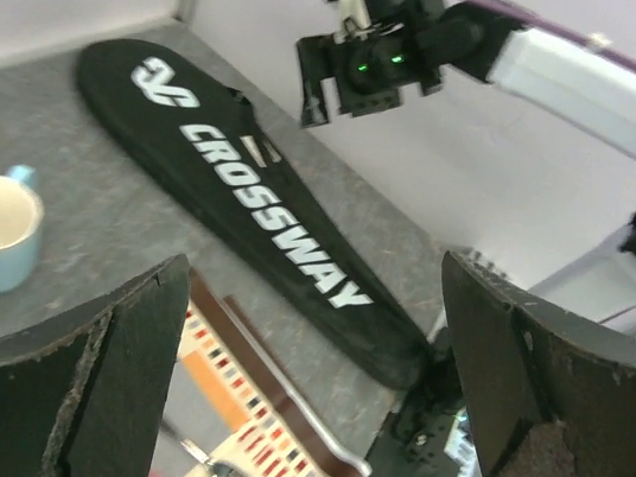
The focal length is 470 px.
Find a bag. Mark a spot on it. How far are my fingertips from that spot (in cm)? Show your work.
Where the fingertips would meet: pixel (316, 264), depth ≈ 14.9 cm
Bag: pixel (184, 126), depth ≈ 68.8 cm
Ahead = object depth - fingertip depth = 68.8 - 14.9 = 53.9 cm
Right of the fingertips ≈ -20.1 cm
Down from the fingertips ≈ -13.7 cm
Total distance = √(ahead² + right² + down²) = √(53.9² + (-20.1)² + (-13.7)²) = 59.1 cm
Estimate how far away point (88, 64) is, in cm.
68.1
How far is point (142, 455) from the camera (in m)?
0.11
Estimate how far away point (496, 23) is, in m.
0.39
